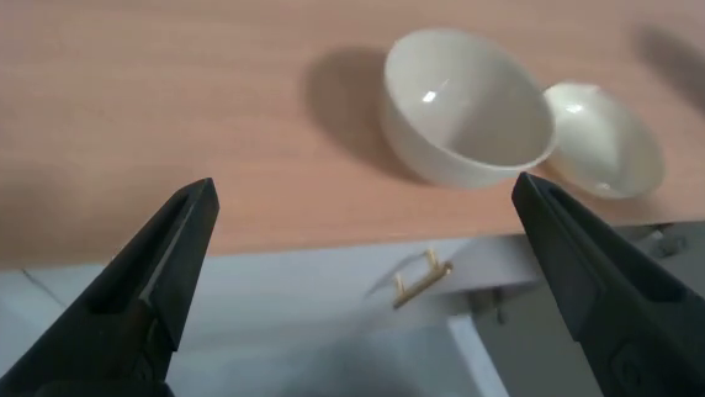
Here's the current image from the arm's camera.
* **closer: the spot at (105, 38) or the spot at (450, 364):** The spot at (105, 38).
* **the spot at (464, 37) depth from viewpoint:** 12.7 inches.
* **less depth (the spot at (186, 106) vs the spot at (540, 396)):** The spot at (186, 106).
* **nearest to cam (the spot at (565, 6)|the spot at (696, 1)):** The spot at (565, 6).
